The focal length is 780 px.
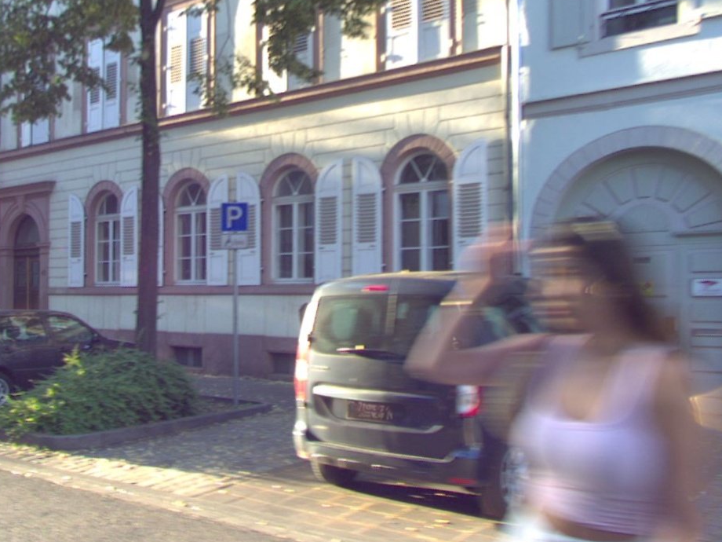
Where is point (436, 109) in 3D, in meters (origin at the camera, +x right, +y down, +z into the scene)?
(1.18, -2.55, 13.12)

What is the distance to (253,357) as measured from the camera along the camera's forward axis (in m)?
14.9

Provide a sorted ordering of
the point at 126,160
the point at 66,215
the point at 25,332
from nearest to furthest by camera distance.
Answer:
1. the point at 25,332
2. the point at 126,160
3. the point at 66,215

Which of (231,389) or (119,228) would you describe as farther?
(119,228)

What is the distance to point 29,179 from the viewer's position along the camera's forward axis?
18.9m

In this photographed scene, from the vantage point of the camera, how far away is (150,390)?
918 cm

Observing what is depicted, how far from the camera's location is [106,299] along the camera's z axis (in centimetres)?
1718

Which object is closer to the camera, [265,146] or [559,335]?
[559,335]

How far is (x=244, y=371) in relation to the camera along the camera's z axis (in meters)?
15.0

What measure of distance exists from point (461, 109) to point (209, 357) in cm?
671

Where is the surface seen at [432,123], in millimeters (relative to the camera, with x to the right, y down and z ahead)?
(1118, -2321, 13128)

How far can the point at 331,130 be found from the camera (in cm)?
1414

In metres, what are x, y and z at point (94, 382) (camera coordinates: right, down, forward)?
(-3.11, 1.27, 8.77)

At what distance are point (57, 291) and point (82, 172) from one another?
2.89 metres

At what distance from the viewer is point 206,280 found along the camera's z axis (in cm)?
1592

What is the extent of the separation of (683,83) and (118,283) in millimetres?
11721

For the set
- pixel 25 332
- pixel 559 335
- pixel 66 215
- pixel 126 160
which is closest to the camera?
pixel 559 335

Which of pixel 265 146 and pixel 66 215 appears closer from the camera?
pixel 265 146

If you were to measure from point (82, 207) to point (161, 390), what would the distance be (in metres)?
9.73

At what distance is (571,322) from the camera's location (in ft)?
6.41

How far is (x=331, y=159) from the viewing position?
1414 cm

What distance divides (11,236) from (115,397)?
12.5 metres

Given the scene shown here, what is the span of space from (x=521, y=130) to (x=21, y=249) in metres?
13.3
